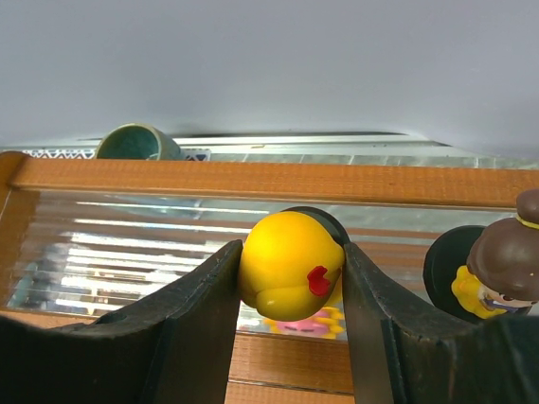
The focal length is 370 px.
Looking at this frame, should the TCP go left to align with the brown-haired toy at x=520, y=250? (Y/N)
N.
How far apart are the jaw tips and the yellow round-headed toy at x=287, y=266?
Around 1.0 inches.
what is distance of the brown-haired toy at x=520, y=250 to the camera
Around 4.6 inches.
